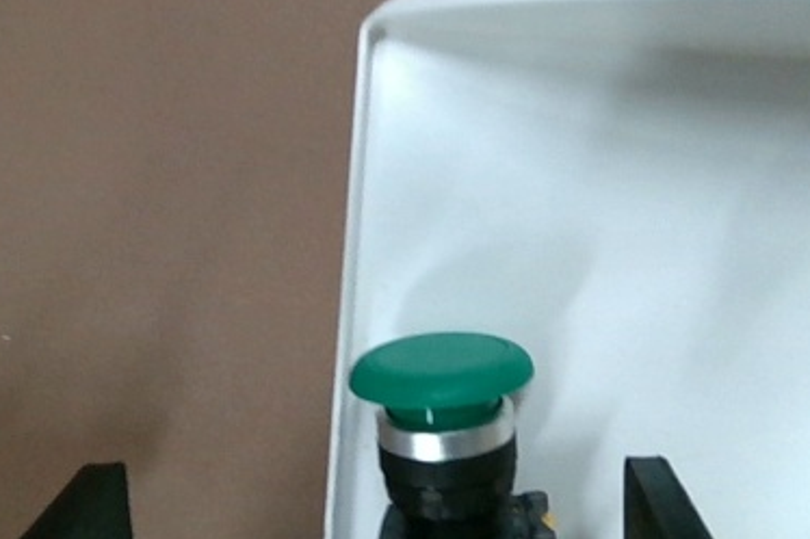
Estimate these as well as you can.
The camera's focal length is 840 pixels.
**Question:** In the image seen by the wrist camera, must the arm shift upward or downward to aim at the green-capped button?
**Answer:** up

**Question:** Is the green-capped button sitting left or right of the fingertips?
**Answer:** right

